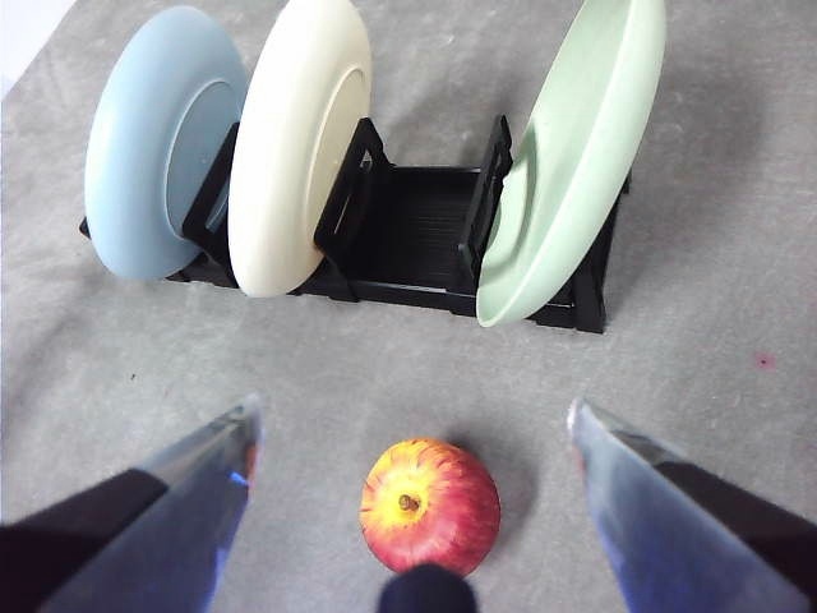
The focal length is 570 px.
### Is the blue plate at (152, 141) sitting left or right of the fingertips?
left

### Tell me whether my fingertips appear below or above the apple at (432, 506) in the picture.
above

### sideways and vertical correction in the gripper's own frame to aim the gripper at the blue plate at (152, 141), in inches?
left: 6.4 inches and up: 1.5 inches

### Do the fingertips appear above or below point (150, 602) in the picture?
above

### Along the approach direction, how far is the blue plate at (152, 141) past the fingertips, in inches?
around 9.9 inches

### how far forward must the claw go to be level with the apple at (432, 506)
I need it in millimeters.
around 109 millimeters

